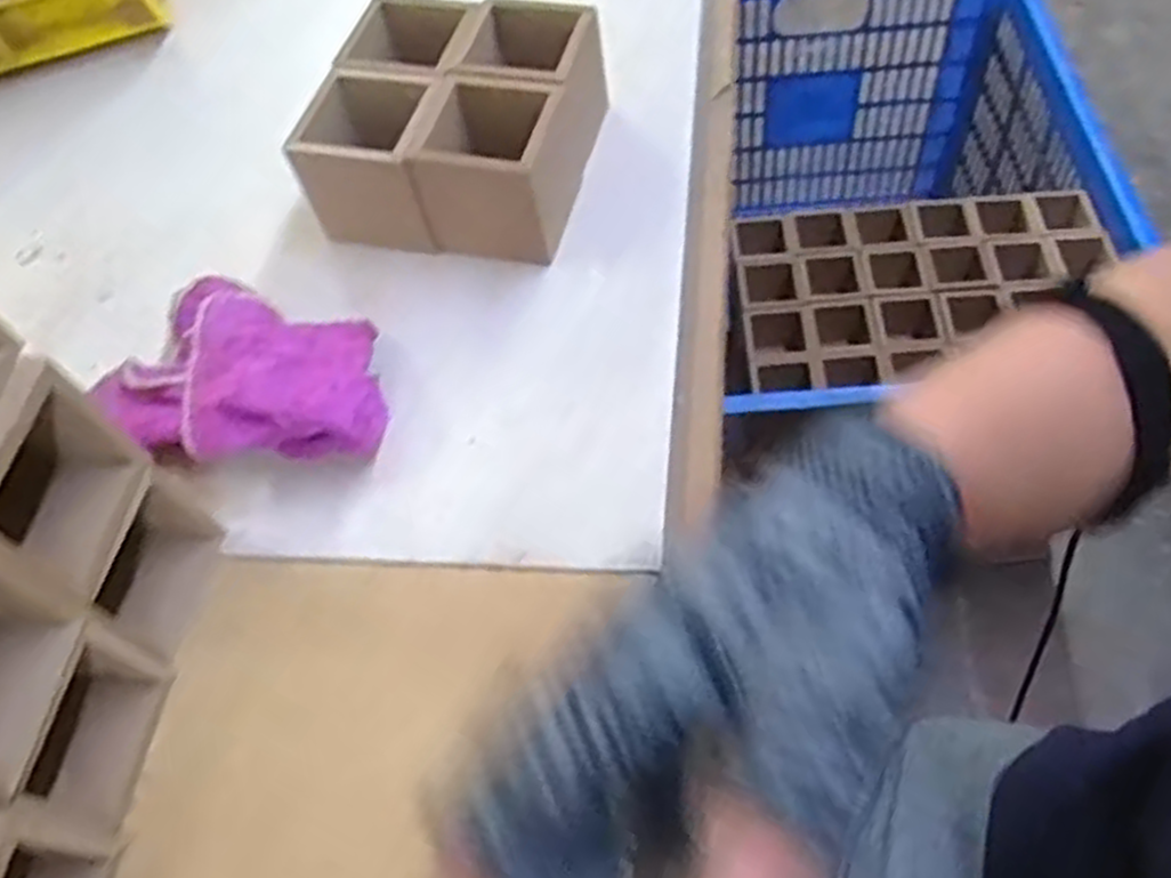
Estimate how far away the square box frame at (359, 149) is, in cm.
44.9
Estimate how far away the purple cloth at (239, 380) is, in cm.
39.4
